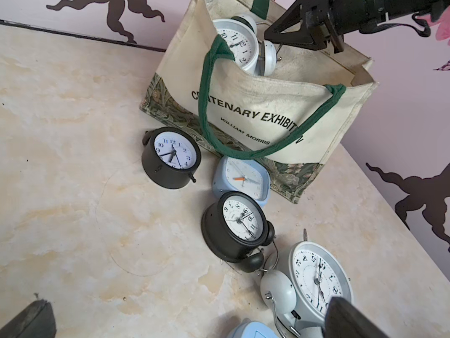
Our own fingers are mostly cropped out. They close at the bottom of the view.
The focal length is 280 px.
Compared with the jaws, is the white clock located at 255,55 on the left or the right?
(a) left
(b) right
(b) right
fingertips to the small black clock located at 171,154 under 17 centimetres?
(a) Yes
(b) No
(b) No
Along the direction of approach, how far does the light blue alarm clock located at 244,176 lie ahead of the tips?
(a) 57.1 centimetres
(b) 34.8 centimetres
(b) 34.8 centimetres
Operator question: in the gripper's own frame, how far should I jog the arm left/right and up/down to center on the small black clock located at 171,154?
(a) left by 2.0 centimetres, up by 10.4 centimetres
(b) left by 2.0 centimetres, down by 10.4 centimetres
(b) left by 2.0 centimetres, down by 10.4 centimetres
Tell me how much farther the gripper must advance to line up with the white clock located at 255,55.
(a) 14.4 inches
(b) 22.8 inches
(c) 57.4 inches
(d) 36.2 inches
(a) 14.4 inches
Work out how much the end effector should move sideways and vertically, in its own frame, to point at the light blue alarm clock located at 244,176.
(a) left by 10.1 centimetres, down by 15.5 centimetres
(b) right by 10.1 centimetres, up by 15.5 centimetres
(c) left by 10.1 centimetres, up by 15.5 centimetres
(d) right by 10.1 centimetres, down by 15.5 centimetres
(d) right by 10.1 centimetres, down by 15.5 centimetres
